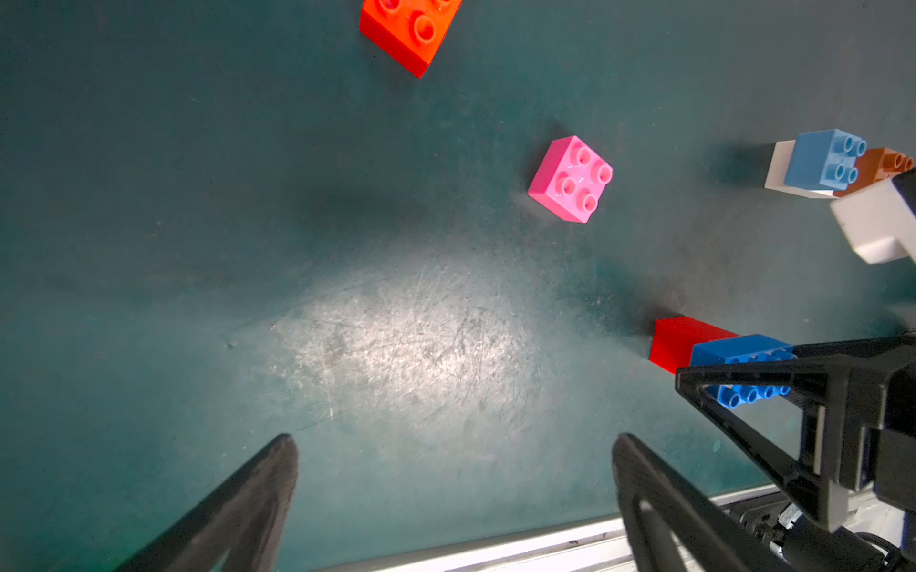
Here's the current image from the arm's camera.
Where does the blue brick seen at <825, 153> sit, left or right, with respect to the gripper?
My answer: right.
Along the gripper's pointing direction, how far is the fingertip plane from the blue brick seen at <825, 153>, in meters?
Still 0.15 meters.
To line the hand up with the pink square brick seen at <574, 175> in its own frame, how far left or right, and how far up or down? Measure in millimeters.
Move 62 millimeters to the right and 58 millimeters up.
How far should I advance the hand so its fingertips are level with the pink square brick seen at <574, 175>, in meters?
0.11 meters along the approach axis.
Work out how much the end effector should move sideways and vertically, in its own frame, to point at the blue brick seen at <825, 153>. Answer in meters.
The sideways and vertical offset from the gripper's axis to the blue brick seen at <825, 153> is 0.24 meters to the right and 0.06 meters up.
